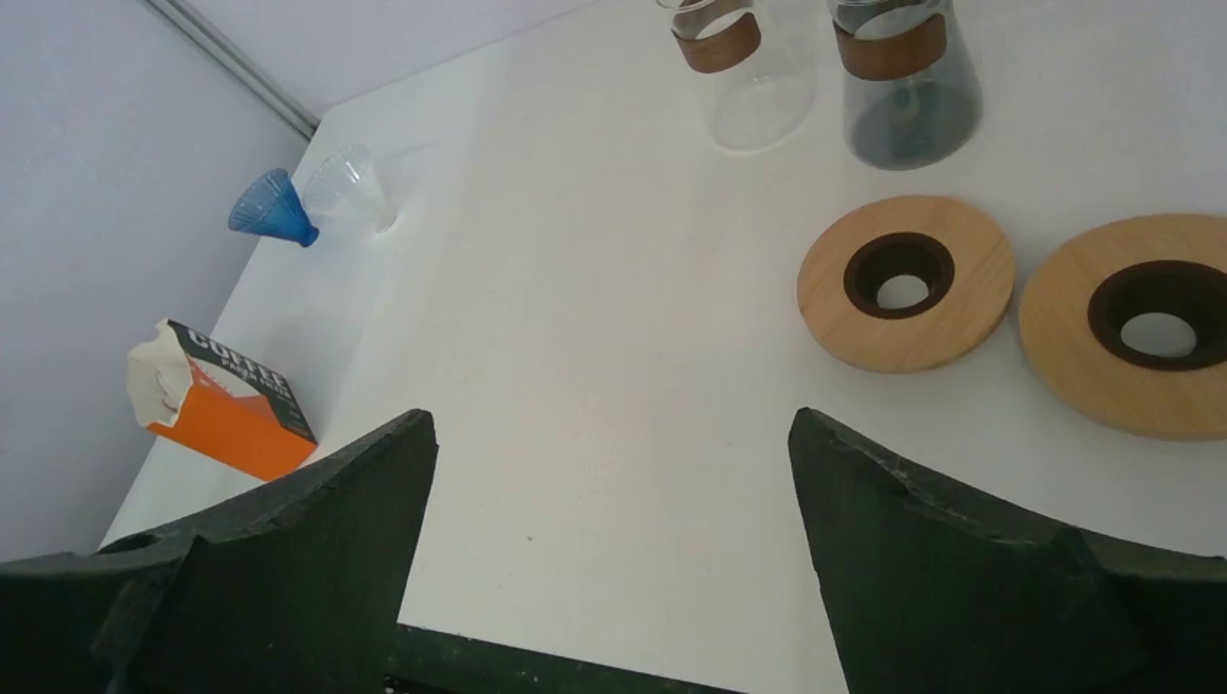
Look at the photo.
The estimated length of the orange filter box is 19cm.
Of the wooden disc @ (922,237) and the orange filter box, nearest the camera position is the wooden disc.
